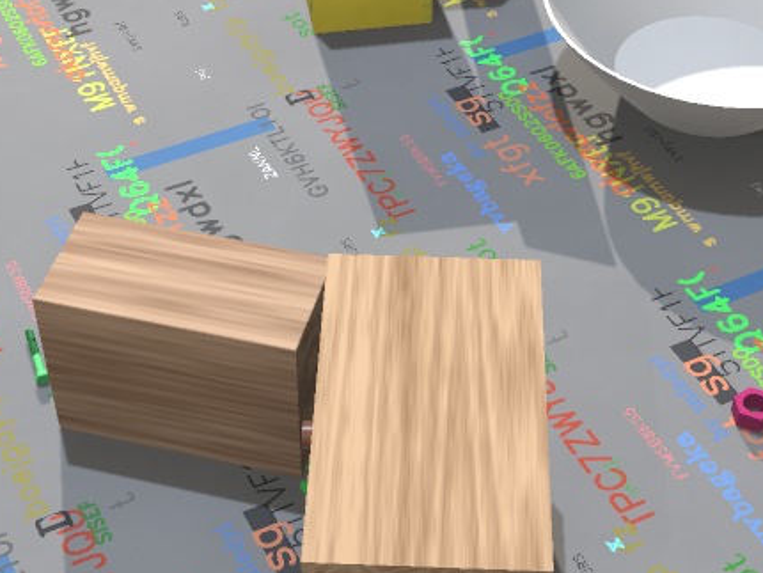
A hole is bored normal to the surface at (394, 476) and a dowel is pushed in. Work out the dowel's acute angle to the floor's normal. Approx. 0 degrees
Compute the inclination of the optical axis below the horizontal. Approx. 44 degrees
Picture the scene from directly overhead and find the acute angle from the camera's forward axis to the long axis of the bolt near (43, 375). Approx. 21 degrees
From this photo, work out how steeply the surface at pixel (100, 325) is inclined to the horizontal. Approx. 90 degrees
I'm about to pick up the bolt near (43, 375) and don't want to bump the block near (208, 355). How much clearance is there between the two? Approx. 0.010 metres
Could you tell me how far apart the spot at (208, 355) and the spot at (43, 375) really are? Approx. 0.084 metres
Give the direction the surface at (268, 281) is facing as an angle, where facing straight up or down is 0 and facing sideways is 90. Approx. 0 degrees
